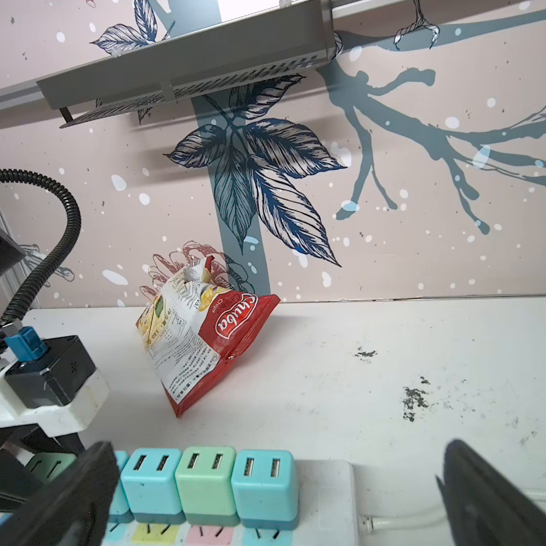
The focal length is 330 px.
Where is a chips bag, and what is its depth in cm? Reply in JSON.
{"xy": [200, 324], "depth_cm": 45.2}
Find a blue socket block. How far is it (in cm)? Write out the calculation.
Position in the image: (266, 487)
Edge pixels: (232, 489), (298, 490)
Size in pixels = sqrt((298 - 232)**2 + (490 - 489)**2) = 66 px
Real size ~ 4.2 cm
Depth = focal length * real size / size in pixels = 330 * 4.2 / 66 = 21.0 cm
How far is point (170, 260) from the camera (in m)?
0.698
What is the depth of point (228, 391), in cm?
41.2
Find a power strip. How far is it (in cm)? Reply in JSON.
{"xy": [324, 538], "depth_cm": 21.8}
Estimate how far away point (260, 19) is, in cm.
35.8
